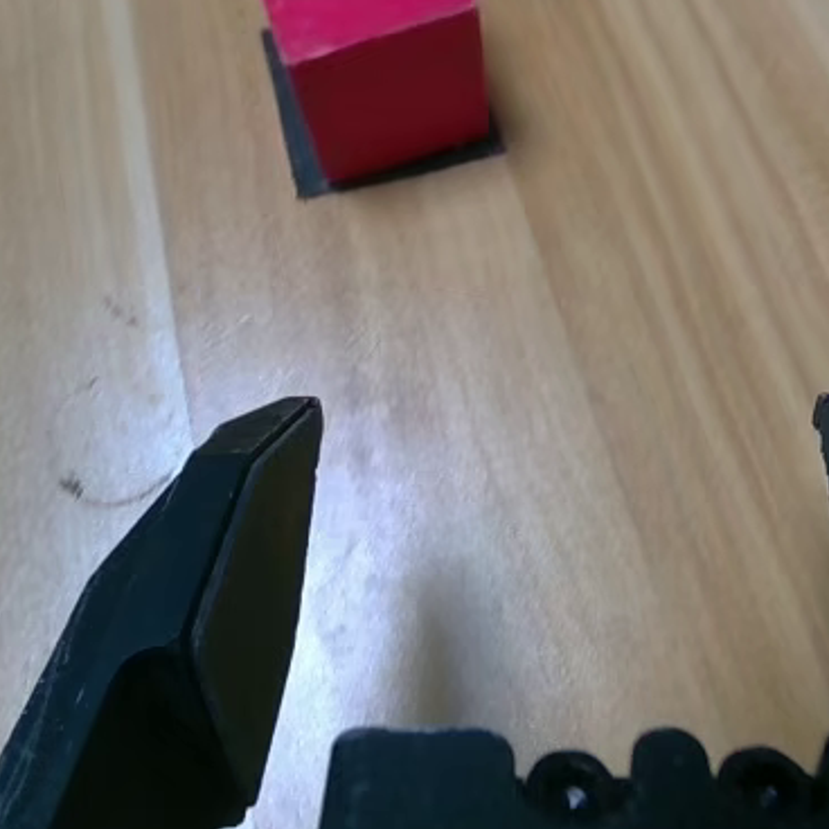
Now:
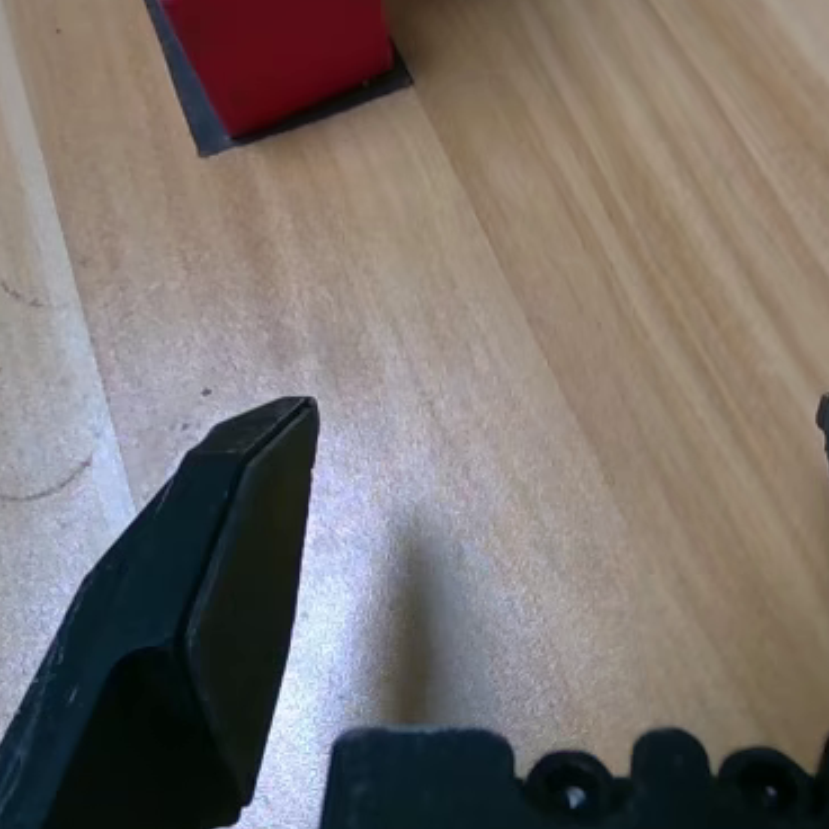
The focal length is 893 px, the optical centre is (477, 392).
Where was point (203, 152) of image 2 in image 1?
[302, 195]
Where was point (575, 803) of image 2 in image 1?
on the gripper
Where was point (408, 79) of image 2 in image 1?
[500, 148]
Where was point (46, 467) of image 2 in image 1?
[128, 477]
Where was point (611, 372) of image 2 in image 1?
[660, 455]
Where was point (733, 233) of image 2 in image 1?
[792, 333]
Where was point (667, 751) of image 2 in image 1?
on the gripper
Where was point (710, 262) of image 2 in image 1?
[767, 359]
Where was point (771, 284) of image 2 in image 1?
[822, 389]
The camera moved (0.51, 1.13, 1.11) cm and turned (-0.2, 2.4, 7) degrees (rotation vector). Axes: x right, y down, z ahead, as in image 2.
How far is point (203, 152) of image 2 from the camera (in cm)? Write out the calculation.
In image 1: (302, 195)
Lens distortion: small
With the camera's turn undone = (302, 195) rotated by (0.2, -2.4, -7) degrees = (240, 215)
Parallax in y = 215 - 152 = 63 px
Pixels from centre = 215 - 392 = -177 px
Depth = (focal length × move down - pixels from centre × move ahead) / parallax = (893 × 1.13 - (-177) × 1.11) / 63 = (1009.09 - (-196.47)) / 63 = 1205.56 / 63 = 19.1 cm
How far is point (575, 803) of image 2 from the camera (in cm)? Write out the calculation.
In image 1: it moves with the camera, so can't triangulate
Estimated depth ≈ 6.3 cm
